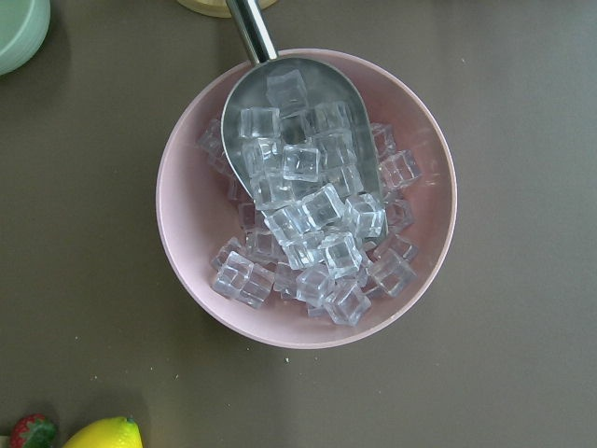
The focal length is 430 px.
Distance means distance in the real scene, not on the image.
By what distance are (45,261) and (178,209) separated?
6.78 inches

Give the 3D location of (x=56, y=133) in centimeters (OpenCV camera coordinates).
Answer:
(-22.3, -8.1, 39.4)

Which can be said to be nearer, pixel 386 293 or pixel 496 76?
pixel 386 293

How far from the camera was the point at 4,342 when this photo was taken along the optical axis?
38.8 cm

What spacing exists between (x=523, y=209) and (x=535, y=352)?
12.2cm

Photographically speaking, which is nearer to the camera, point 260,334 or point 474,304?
point 260,334

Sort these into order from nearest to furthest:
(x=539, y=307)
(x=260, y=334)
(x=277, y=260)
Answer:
(x=260, y=334) → (x=277, y=260) → (x=539, y=307)

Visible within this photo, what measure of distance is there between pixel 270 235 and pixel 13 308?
0.257 metres

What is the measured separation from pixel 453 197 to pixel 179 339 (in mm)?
259

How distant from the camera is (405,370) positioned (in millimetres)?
371

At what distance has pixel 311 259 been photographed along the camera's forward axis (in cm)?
29.4

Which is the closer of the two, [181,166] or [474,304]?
[181,166]

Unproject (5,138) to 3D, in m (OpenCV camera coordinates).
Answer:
(-0.272, -0.078, 0.396)

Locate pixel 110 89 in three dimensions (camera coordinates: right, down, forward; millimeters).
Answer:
(-173, -122, 394)

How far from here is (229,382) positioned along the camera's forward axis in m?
0.377

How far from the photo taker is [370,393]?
371 millimetres

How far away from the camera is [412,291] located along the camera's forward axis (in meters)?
0.285

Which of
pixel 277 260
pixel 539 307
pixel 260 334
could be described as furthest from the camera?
pixel 539 307

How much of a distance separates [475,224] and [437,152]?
11.3cm

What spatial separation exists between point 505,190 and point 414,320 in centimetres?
13.7

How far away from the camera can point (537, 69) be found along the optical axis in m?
0.376

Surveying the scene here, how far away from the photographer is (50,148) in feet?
1.292

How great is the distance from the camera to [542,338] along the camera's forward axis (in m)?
0.367
